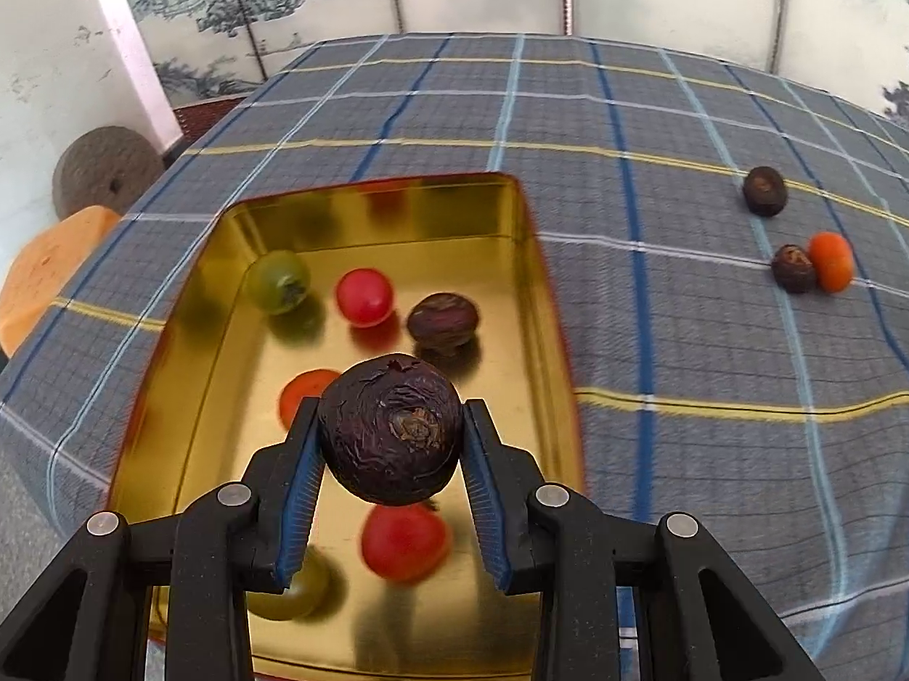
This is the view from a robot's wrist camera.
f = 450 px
If a background remover erased everything farther away than the nearer of the dark fruit near <390, 416> and the round grey disc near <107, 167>, would the dark fruit near <390, 416> survive?

Yes

From the camera, which is not to the right of the other, the dark fruit near <390, 416> or the round grey disc?

The round grey disc

Would the round grey disc have to move rightward in the image to sit directly above or below the dark fruit near <390, 416>?

Yes

Pulled directly away from the camera, would the dark fruit near <390, 416> lead the way ahead of the round grey disc?

No

